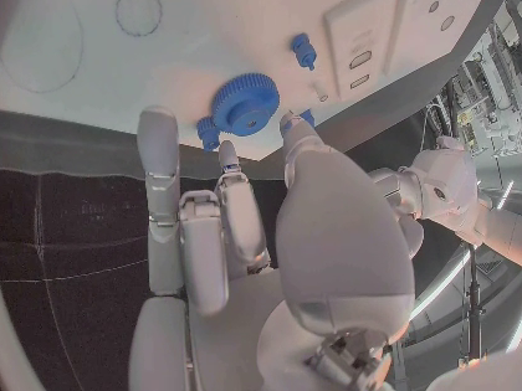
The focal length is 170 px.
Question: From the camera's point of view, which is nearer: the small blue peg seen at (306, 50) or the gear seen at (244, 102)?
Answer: the small blue peg

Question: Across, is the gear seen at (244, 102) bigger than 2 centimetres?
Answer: yes

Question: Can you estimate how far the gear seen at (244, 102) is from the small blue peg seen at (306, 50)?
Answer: 0.058 metres

